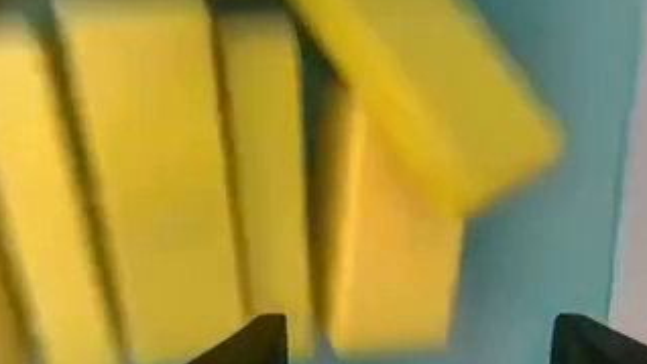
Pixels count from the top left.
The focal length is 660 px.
The green tray located at [572, 2] and pixel [371, 232] differ in depth, and the closer of them is pixel [371, 232].
Pixel [165, 16] and pixel [511, 23] differ in depth, and the closer of them is pixel [165, 16].
Pixel [570, 328] and pixel [163, 128] differ in depth, and the closer of them is pixel [570, 328].
Along the camera's viewing axis, pixel [195, 240] is 6 inches out.
The segment joining pixel [195, 240] and the green tray located at [572, 2] has a length of 5 inches.
The camera sees pixel [210, 120] at a depth of 5 inches.
As the crow flies, pixel [210, 120] to pixel [570, 328] is 3 inches.
